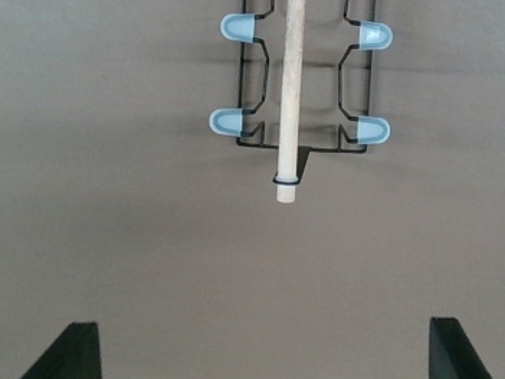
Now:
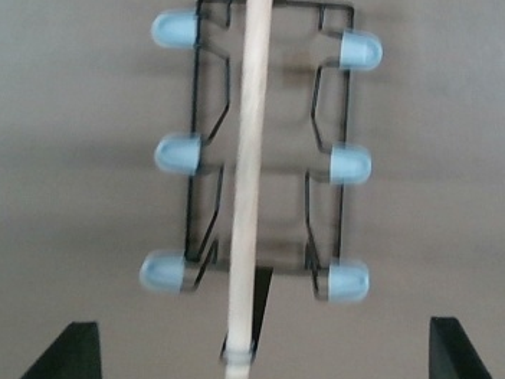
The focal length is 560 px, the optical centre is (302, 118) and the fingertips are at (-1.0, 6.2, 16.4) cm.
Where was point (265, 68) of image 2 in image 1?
out of view
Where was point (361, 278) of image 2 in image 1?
[384, 127]
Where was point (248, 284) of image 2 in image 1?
[294, 124]
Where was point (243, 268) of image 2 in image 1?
[292, 109]
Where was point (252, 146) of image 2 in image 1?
[298, 13]
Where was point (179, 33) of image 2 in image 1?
out of view
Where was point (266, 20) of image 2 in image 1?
out of view
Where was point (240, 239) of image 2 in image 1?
[289, 87]
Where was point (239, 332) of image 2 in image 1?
[287, 159]
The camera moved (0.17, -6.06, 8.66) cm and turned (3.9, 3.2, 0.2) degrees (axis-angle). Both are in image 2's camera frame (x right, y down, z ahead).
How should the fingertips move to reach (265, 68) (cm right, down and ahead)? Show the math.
In image 1: out of view, so can't triangulate
Depth by eye ≈ 29.8 cm
Right of the camera = (x - centre x) × depth / focal length = (265 - 302) × 29.8 / 560 = -2.0 cm
Down from the camera = (y - centre y) × depth / focal length = (68 - 118) × 29.8 / 560 = -2.7 cm
Offset = (right, down, depth) - fingertips = (-2.0, -2.7, 29.8) - (-1.0, 6.2, 16.4) = (-1.0, -8.9, 13.4) cm
Between the fingers? no
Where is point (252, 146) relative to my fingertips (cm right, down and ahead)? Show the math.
In image 1: (298, 13)
Lens distortion: small
Corrected for the turn = (298, 13) rotated by (-3.9, -3.2, -0.2) degrees = (267, 52)
Shift in y = 52 - 146 = -94 px
Pixels from centre = 52 - 118 = -66 px
Depth = (focal length × move down - pixels from centre × move ahead) / shift = (560 × (-6.06) - (-66) × 8.66) / (-94) = (-3393.6 - (-571.56)) / (-94) = -2822.04 / (-94) = 30.0 cm
Right of the camera = (x - centre x) × depth / focal length = (252 - 302) × 30.0 / 560 = -2.7 cm
Down from the camera = (y - centre y) × depth / focal length = (146 - 118) × 30.0 / 560 = 1.5 cm
Offset = (right, down, depth) - fingertips = (-2.7, 1.5, 30.0) - (-1.0, 6.2, 16.4) = (-1.7, -4.7, 13.6) cm
Between the fingers? no
